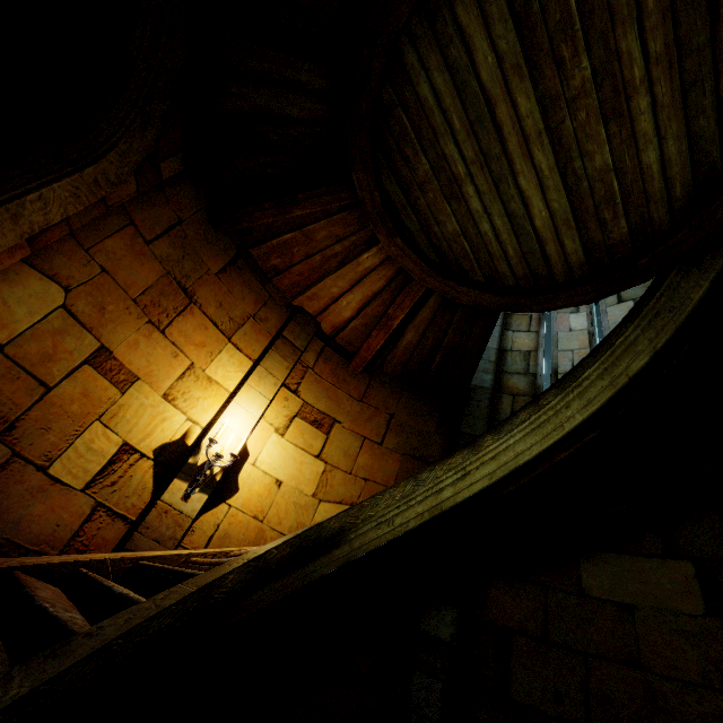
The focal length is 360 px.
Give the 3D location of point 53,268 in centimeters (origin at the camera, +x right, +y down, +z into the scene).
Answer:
(-313, -95, 367)

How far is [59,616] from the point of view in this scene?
2205 mm

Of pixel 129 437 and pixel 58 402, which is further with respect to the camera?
pixel 129 437

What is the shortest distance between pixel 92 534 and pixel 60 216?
128 inches

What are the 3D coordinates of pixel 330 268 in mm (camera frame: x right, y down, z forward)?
(-491, -1474, 5719)

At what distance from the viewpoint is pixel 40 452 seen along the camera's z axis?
11.8 ft

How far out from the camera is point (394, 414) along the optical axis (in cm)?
655

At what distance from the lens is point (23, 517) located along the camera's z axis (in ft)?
11.3

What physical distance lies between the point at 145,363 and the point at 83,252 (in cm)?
137

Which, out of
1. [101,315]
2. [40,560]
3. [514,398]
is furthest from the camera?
[514,398]

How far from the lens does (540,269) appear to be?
430 cm

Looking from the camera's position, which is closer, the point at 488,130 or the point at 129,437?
the point at 488,130

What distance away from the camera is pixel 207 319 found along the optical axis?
17.3 feet

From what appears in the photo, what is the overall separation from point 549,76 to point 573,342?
537 centimetres

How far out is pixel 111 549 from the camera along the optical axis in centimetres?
387

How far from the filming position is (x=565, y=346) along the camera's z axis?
7301mm

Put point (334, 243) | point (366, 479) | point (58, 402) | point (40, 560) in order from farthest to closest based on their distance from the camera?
point (366, 479), point (334, 243), point (58, 402), point (40, 560)

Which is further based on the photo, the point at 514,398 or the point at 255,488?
the point at 514,398

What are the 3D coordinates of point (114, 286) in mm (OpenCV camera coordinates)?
(-2886, -878, 4227)

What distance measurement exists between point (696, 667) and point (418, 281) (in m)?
4.94

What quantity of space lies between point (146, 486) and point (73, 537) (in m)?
0.76

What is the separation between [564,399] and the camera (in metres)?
3.43

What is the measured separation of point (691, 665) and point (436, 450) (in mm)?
3599
